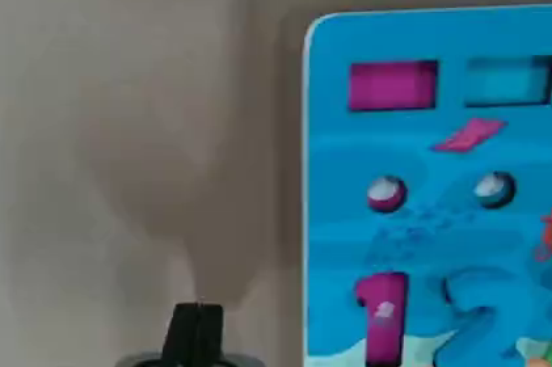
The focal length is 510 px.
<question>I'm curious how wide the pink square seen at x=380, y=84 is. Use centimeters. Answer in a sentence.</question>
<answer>The physical width of the pink square seen at x=380, y=84 comes out to 1.4 cm.</answer>
